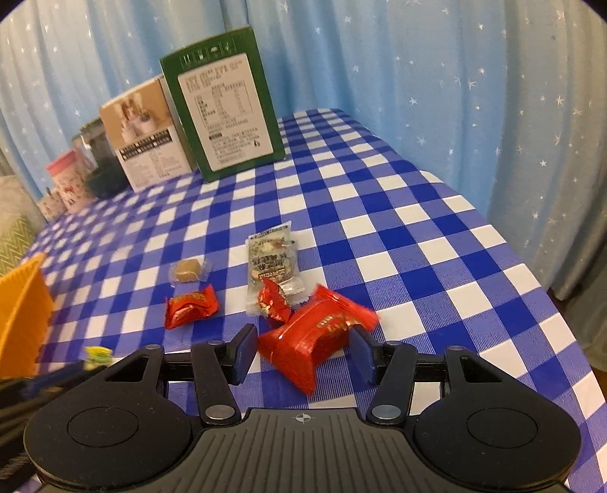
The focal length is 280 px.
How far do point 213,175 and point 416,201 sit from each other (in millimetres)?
281

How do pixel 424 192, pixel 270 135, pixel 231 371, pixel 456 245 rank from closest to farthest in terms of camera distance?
1. pixel 231 371
2. pixel 456 245
3. pixel 424 192
4. pixel 270 135

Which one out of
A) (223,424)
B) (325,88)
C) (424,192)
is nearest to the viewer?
(223,424)

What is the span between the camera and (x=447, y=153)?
650 millimetres

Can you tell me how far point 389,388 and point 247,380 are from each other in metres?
0.130

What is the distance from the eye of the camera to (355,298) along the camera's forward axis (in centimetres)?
20.4

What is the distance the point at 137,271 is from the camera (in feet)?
0.911

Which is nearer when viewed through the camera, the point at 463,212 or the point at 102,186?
the point at 463,212

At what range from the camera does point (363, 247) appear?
0.786 feet

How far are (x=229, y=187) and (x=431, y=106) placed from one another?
0.545 m

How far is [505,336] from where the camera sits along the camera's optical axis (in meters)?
0.151

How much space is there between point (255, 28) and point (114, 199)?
48.9 cm

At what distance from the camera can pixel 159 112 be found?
0.372 m

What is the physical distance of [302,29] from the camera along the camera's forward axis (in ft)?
1.512

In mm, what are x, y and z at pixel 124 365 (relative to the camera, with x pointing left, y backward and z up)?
(55, -70, -32)

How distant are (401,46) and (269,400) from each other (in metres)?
0.704

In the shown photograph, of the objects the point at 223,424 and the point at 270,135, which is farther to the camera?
the point at 270,135

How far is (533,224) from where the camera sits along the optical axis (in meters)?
0.691

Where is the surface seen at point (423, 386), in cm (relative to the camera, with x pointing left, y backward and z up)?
(-6.8, -13.9, -7.0)

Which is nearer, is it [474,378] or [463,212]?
[474,378]

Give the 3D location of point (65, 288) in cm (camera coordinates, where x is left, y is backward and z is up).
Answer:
(33.1, -29.1, -3.6)

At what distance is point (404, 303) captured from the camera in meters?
0.191

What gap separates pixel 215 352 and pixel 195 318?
13.3 cm
